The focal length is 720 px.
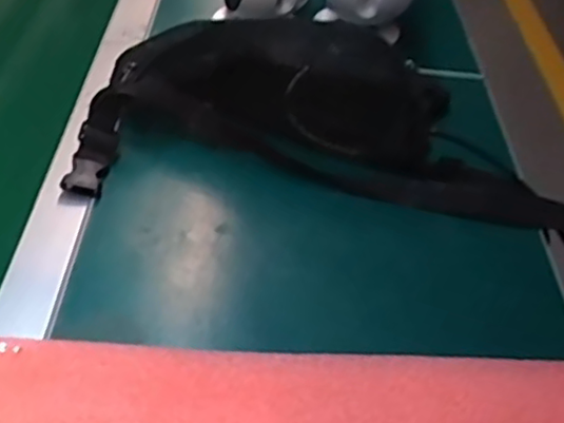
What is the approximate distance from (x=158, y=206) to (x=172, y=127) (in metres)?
0.080

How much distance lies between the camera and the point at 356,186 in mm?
577

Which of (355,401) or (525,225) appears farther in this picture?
(525,225)

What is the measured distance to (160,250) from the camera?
50.4cm

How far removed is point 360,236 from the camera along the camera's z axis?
1.808 feet

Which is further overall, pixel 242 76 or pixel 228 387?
pixel 242 76

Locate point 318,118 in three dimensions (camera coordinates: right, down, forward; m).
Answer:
(0.029, -0.075, 0.577)

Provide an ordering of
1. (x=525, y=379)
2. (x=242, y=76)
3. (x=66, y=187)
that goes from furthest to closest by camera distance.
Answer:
1. (x=242, y=76)
2. (x=66, y=187)
3. (x=525, y=379)

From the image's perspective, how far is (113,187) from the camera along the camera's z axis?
55.4cm

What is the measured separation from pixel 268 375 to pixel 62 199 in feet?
0.726

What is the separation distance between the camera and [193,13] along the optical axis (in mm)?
861

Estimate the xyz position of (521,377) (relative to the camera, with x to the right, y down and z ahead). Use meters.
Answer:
(0.144, 0.100, 0.440)

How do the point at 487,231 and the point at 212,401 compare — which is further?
the point at 487,231

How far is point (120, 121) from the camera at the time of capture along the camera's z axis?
581 millimetres

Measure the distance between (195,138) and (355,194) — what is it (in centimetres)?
13.9

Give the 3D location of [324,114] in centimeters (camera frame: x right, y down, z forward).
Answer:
(3.3, -7.7, 57.1)

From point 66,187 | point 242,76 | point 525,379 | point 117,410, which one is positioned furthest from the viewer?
point 242,76

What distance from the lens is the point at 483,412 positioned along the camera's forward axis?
0.423m

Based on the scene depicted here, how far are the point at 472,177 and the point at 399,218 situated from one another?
67mm

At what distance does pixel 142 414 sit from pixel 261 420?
0.219 ft

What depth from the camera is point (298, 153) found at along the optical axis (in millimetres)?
604

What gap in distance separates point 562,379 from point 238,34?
13.77 inches

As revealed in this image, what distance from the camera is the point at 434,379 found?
434 mm
